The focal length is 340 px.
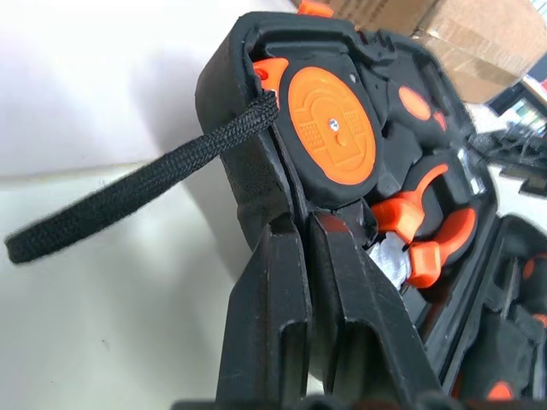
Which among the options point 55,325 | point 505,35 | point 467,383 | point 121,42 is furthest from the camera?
point 505,35

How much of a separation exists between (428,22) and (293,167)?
0.311m

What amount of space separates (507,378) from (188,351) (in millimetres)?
141

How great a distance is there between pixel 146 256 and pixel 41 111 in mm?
75

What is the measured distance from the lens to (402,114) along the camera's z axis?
0.573 feet

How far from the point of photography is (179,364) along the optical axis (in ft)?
0.347

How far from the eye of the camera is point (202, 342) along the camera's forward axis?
0.370ft

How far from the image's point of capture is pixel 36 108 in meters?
0.134

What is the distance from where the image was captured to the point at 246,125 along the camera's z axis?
9.1cm

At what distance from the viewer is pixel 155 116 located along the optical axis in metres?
0.165

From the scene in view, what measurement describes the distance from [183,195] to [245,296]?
9.0 cm

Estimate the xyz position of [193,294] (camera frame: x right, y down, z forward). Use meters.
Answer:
(-0.028, 0.031, 0.121)

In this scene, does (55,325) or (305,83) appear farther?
(305,83)

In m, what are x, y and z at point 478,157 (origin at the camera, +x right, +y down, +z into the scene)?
(0.141, -0.034, 0.231)

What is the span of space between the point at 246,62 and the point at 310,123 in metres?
0.028

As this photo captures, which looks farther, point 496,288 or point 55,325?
point 496,288

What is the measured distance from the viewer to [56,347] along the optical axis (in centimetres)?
9.3

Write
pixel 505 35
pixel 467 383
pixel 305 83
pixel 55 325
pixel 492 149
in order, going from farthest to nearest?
pixel 505 35 > pixel 492 149 > pixel 467 383 > pixel 305 83 > pixel 55 325

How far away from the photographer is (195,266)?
0.127 m

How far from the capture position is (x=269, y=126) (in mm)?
99

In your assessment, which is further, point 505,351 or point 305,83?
point 505,351

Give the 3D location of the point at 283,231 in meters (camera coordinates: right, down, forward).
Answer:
(0.003, 0.006, 0.085)

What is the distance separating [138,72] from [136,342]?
13.6cm
